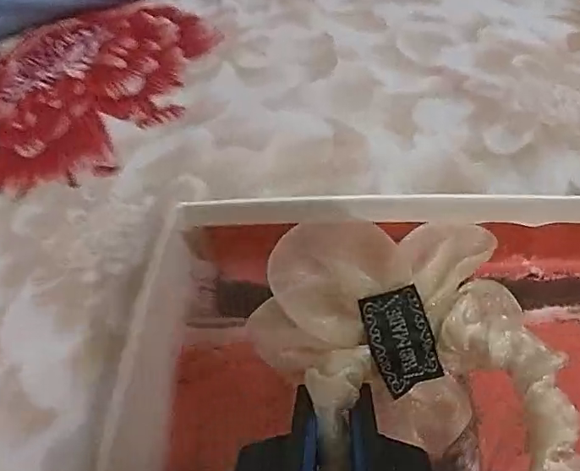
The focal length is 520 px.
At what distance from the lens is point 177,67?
1.143 ft

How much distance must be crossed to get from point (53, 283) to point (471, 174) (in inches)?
7.69

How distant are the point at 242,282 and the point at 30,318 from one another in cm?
9.4

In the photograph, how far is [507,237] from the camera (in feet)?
0.626

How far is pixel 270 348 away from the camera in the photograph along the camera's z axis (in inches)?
5.32

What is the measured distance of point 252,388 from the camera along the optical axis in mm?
170

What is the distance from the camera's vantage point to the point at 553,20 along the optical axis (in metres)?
0.354

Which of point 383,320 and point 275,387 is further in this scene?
point 275,387

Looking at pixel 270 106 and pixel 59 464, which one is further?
pixel 270 106

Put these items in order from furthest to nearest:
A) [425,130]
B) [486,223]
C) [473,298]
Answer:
[425,130]
[486,223]
[473,298]

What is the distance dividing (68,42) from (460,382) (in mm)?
419

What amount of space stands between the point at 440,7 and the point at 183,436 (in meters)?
0.359

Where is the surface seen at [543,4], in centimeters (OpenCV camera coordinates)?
(21.1, -20.2, 37.9)

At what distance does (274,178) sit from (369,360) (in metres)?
0.140

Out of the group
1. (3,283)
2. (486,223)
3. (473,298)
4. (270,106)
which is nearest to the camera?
(473,298)

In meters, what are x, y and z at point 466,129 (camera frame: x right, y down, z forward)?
(0.090, -0.056, 0.257)

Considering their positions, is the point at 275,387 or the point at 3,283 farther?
the point at 3,283

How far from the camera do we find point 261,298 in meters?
0.195

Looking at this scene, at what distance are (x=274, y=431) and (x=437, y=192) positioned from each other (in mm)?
128

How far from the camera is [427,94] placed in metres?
0.283

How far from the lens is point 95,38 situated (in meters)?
0.394

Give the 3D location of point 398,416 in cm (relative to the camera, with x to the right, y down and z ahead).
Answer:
(2.4, 4.0, 11.0)

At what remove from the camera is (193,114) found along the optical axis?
298 mm
